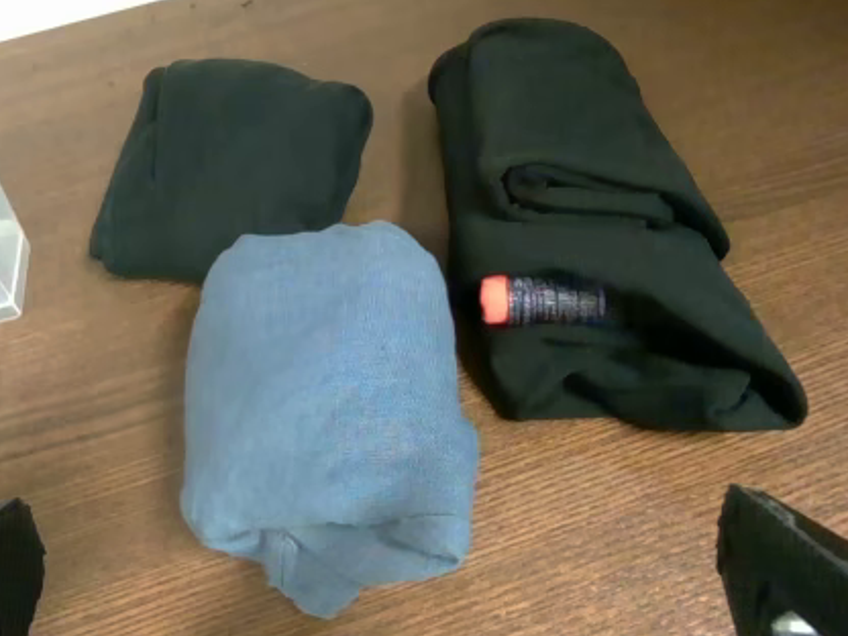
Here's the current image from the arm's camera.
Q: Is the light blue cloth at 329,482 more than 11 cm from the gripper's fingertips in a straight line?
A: no
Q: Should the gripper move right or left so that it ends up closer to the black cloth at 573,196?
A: right
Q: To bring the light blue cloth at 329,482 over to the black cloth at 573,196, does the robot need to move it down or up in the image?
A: up
